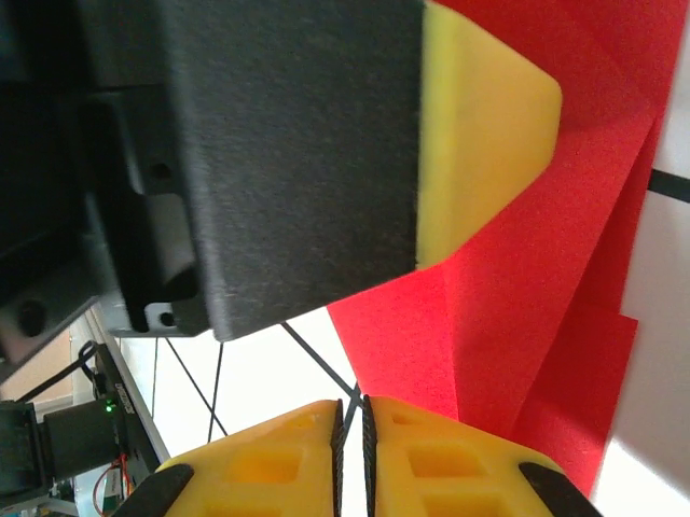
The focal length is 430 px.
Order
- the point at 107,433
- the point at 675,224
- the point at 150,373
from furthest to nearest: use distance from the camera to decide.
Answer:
the point at 107,433 > the point at 150,373 > the point at 675,224

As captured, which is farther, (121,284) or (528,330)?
(528,330)

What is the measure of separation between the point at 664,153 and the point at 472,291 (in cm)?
5.1

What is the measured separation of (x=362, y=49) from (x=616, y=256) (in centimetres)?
6.8

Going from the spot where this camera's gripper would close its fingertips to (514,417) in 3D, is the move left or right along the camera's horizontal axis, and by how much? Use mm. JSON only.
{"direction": "right", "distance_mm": 41}

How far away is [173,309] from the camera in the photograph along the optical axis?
0.074 metres

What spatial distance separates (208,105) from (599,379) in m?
0.093

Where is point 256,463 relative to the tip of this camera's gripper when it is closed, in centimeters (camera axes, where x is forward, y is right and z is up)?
(-2.1, -1.7, 0.0)

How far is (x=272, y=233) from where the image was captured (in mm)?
61

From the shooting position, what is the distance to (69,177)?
64 mm

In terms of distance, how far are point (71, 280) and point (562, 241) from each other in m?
0.097

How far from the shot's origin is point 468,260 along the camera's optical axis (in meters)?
0.112

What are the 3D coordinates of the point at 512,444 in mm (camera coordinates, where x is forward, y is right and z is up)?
(69, 27, -29)

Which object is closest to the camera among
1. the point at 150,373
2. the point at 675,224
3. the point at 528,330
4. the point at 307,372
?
the point at 675,224

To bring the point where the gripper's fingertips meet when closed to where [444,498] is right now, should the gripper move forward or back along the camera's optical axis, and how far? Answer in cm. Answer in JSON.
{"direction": "back", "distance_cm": 3.5}

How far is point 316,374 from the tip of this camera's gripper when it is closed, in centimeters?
8.0

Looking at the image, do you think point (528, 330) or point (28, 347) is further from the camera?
point (528, 330)

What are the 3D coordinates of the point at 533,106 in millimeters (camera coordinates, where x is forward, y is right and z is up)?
(69, 31, 26)

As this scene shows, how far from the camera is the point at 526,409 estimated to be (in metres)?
0.105

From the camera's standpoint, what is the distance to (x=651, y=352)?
0.275ft

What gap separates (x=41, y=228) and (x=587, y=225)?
3.90 inches

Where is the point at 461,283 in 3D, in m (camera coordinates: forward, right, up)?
(0.114, 0.032, -0.006)

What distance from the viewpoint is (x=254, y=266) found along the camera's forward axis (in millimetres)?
63

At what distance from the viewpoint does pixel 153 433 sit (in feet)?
1.214

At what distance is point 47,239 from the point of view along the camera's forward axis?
0.062 m

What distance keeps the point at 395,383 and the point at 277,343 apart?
70mm

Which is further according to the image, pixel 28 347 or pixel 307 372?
pixel 307 372
